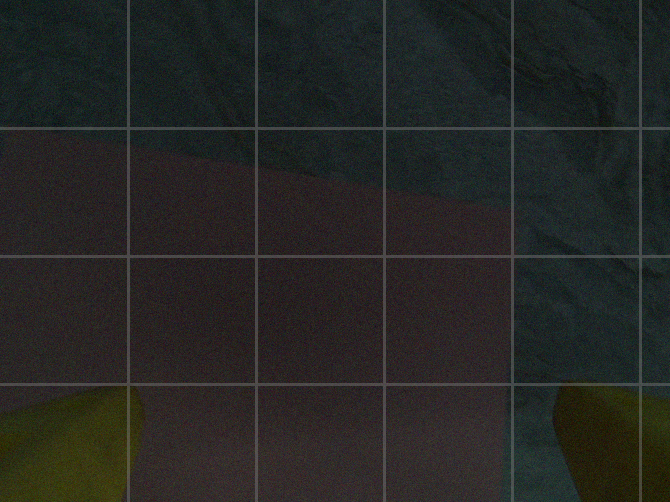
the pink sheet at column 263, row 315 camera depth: 151mm
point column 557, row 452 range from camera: 182mm
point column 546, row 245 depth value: 188mm
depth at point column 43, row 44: 137mm
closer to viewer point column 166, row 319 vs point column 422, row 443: Point column 166, row 319
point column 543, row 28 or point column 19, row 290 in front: Point column 19, row 290
